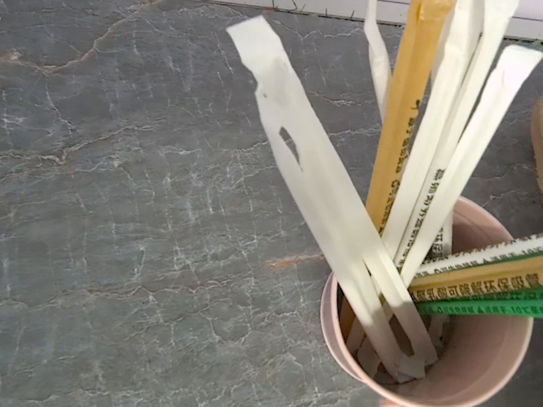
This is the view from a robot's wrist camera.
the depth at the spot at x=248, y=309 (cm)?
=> 30.4 centimeters.
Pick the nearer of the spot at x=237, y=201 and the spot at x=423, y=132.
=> The spot at x=423, y=132, by the look of it.
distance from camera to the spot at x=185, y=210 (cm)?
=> Roughly 32.5 centimeters from the viewpoint.
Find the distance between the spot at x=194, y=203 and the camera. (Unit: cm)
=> The depth is 32.6 centimeters.
